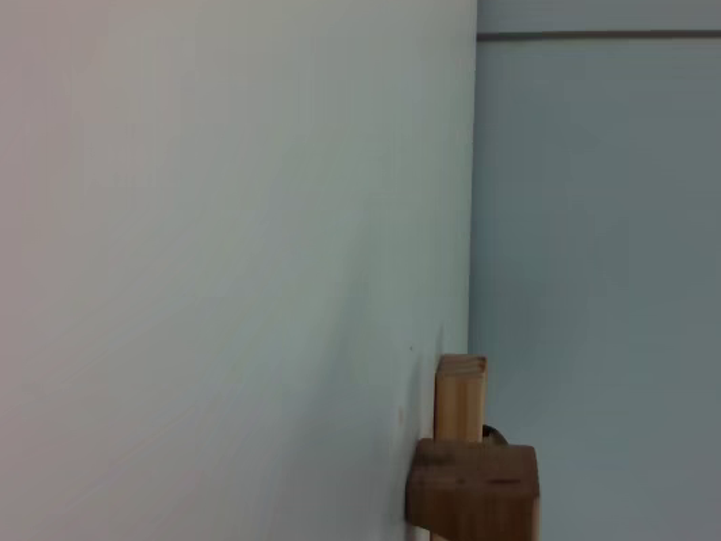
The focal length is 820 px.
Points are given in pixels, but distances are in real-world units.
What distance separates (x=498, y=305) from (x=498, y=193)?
0.070 meters

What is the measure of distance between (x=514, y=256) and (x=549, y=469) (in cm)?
15.0

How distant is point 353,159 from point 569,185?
1.160 ft

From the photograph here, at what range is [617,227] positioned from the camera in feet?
1.519

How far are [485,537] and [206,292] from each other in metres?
0.134

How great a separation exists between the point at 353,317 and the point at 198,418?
0.204 feet

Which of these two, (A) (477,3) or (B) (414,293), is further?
(A) (477,3)

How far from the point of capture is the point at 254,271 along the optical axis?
8.2cm

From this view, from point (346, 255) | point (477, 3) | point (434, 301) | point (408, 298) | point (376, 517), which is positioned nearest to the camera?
point (346, 255)

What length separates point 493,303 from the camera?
49.3cm

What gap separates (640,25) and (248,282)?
15.66 inches

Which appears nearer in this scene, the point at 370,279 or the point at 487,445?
the point at 370,279

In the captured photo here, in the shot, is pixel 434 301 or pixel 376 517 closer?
pixel 376 517

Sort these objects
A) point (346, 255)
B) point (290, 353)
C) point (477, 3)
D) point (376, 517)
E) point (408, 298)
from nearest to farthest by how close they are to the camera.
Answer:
point (290, 353), point (346, 255), point (376, 517), point (408, 298), point (477, 3)

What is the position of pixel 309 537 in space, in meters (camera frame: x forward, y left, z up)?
(0.106, 0.007, -0.034)

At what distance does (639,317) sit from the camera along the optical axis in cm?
48.0

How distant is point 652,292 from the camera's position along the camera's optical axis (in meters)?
0.473

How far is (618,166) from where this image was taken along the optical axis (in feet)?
1.481

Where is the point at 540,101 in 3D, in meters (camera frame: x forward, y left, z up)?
(0.447, -0.096, 0.091)

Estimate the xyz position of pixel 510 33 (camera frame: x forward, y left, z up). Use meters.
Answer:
(0.439, -0.079, 0.125)

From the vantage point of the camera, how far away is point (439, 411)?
0.262 meters

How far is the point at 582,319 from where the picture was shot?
1.596ft

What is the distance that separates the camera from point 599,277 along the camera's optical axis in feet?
1.559
